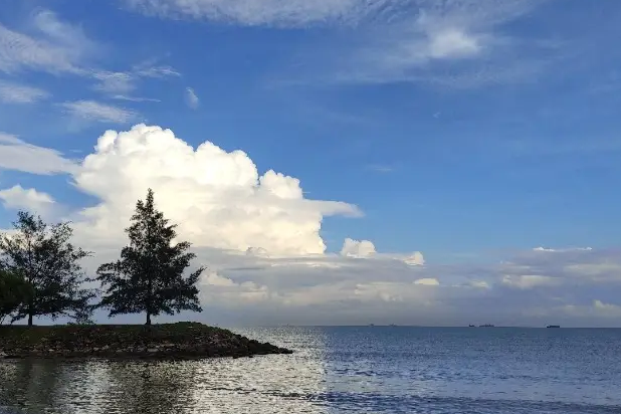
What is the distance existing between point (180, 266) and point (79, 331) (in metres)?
14.5

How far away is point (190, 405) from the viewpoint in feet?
84.3

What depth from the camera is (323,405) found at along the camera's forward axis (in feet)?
90.3

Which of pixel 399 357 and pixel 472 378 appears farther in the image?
pixel 399 357

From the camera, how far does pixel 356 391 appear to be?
3397 centimetres

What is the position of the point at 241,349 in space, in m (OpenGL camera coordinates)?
(-8.58, -17.74, -70.98)

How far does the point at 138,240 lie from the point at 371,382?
44.0 meters

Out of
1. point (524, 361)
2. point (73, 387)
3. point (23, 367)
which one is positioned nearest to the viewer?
point (73, 387)

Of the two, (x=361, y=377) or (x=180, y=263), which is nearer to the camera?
(x=361, y=377)

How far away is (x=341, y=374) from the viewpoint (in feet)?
154

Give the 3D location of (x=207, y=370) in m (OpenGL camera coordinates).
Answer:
(-8.34, -13.25, -45.90)

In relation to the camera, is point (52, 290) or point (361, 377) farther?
point (52, 290)

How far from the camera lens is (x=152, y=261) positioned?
72.7 metres

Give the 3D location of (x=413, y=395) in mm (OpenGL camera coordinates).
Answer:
(5680, -10501, -32242)

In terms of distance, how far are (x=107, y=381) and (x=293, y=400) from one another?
13344mm

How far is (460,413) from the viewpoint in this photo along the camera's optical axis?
25842 mm

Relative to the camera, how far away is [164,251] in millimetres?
73601

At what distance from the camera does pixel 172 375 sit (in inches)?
1598

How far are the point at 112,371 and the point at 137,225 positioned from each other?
35.1 metres

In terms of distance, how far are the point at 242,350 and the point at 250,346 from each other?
296 centimetres

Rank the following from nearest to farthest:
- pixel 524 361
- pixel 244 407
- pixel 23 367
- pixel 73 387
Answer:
pixel 244 407, pixel 73 387, pixel 23 367, pixel 524 361

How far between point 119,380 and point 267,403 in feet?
42.9

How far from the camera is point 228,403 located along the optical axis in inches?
1057
